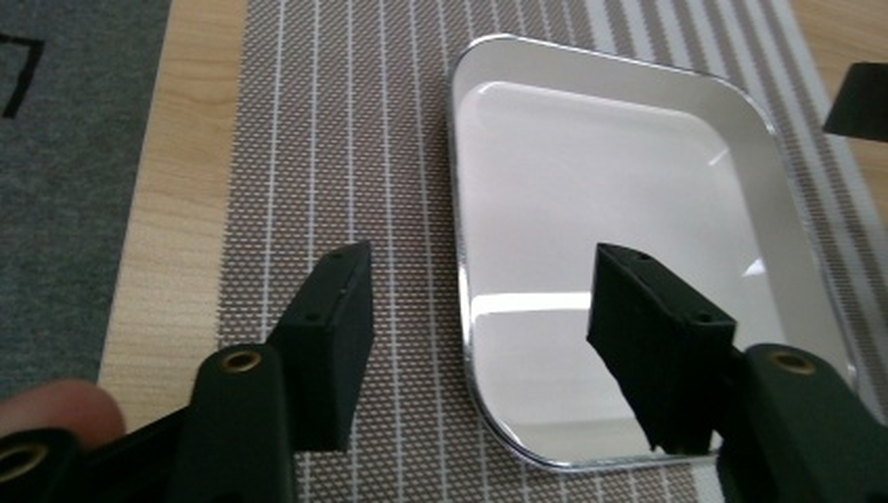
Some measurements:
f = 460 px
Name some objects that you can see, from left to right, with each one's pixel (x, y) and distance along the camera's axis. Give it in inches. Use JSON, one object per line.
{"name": "gray striped placemat", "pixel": [342, 137], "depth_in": 6.3}
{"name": "white rectangular tray", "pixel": [560, 151], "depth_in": 7.2}

